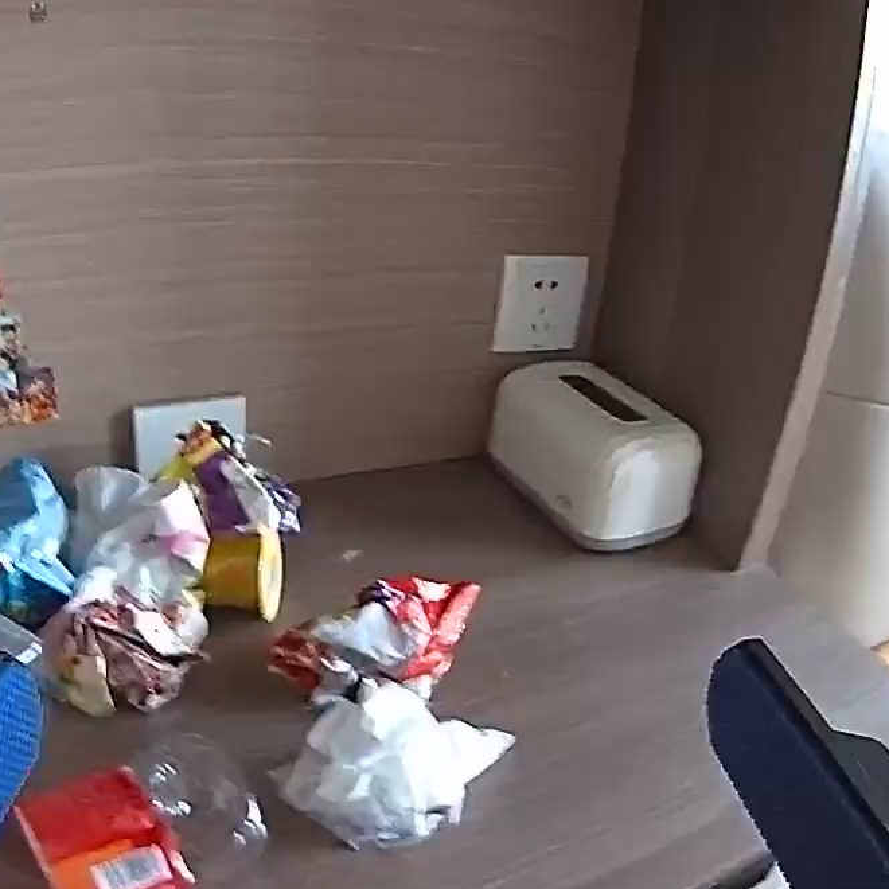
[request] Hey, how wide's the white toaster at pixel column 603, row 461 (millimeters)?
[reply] 123 millimeters.
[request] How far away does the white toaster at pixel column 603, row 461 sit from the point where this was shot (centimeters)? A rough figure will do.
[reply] 58 centimeters.
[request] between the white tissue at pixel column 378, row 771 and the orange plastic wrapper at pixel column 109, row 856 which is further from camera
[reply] The white tissue.
